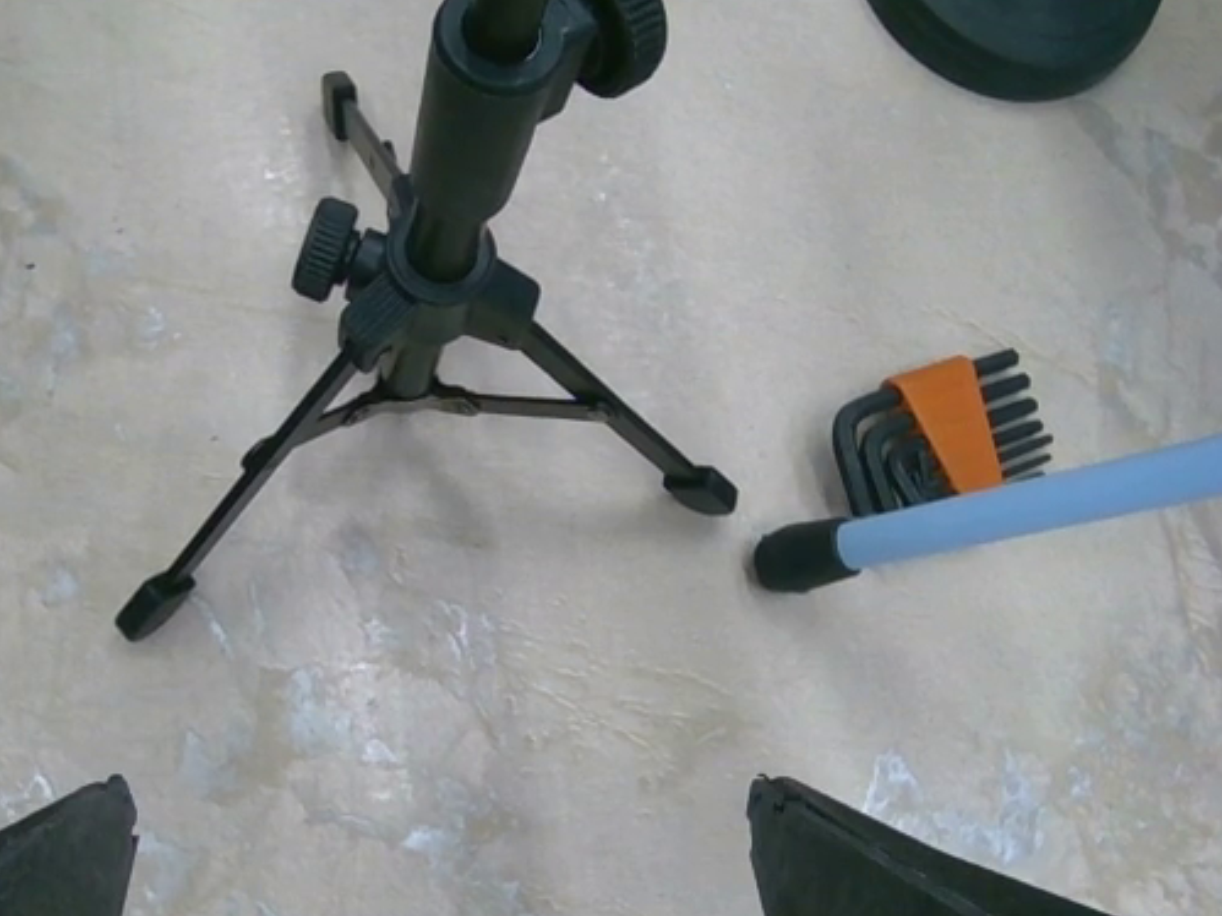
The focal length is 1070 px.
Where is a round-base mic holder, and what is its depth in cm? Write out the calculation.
Position in the image: (1019, 18)
Opposite edges: (882, 23), (1149, 23)
Size in the image = 1149 − 882 = 267 px
True size ≈ 9.1 cm
Distance from the camera = focal length × true size / size in the image = 1070 × 9.1 / 267 = 36.5 cm
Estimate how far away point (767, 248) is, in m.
0.332
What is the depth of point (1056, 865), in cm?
30.5
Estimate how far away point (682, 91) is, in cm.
33.9
